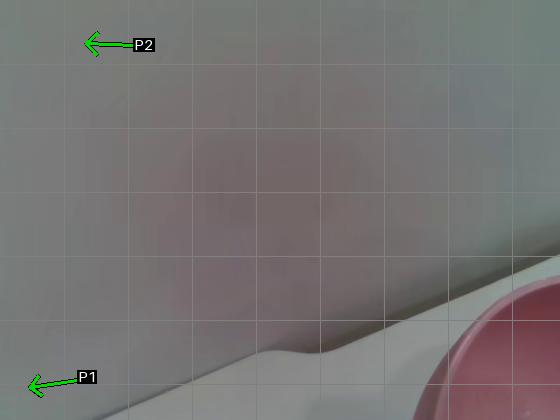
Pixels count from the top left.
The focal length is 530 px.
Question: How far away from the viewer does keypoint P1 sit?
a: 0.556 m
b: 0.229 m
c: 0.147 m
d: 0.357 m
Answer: d

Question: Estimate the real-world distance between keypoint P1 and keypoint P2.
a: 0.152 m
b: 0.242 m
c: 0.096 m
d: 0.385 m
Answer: b

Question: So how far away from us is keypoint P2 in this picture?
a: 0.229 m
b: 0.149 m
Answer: a

